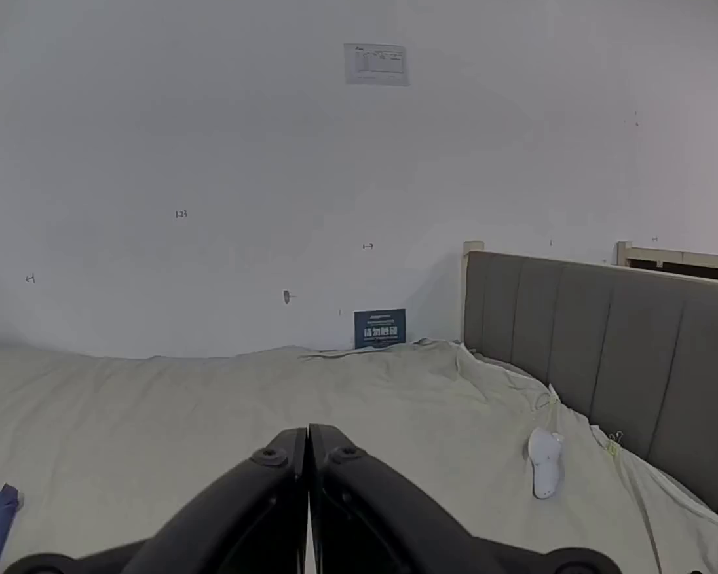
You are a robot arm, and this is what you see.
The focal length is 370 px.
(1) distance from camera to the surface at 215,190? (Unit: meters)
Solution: 1.114
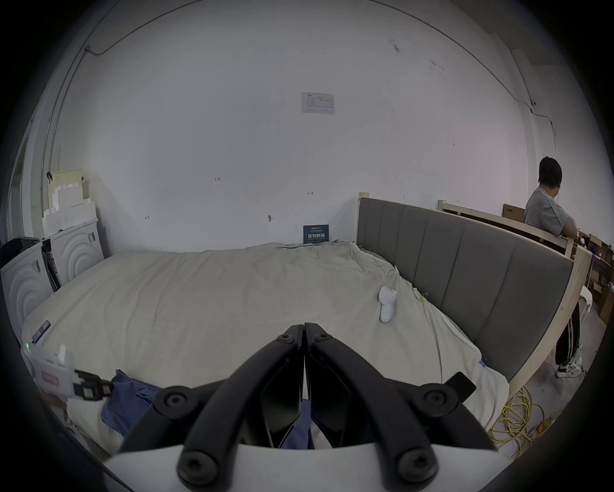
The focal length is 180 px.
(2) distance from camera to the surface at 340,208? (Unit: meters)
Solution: 1.230
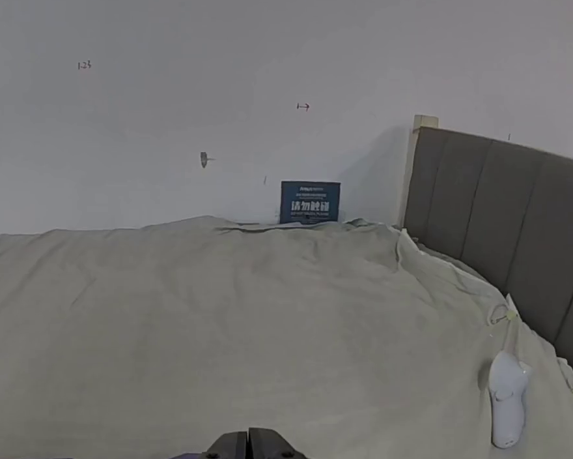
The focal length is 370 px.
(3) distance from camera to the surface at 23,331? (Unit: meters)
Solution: 0.464
